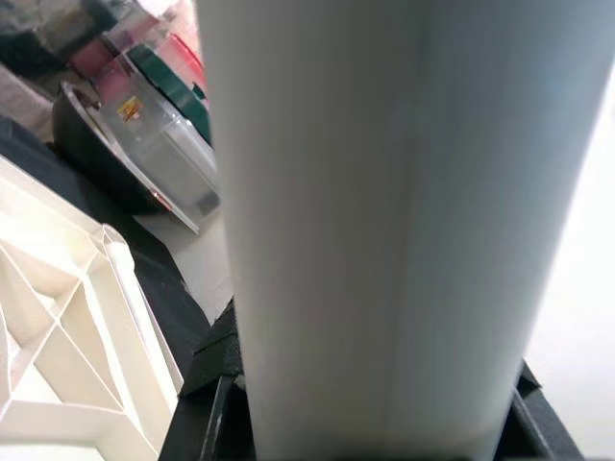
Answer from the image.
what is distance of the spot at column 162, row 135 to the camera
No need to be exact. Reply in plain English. Around 0.81 m.
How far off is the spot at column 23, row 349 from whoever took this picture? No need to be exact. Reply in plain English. Approximately 0.31 m.
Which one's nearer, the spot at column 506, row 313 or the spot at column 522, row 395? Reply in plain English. The spot at column 506, row 313 is the nearer one.
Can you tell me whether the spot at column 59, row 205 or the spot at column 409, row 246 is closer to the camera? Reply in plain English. The spot at column 409, row 246.
